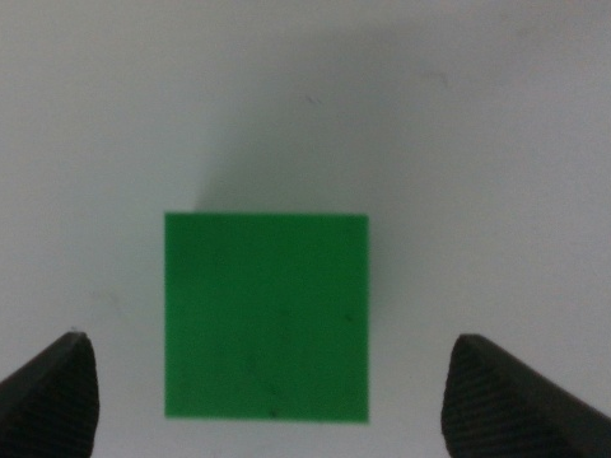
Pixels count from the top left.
Query: to reach the cube the gripper should move how much each direction in its frame
Reply in plain English.
Result: That's 0.1 centimetres right, 0.7 centimetres up and 1.8 centimetres forward.
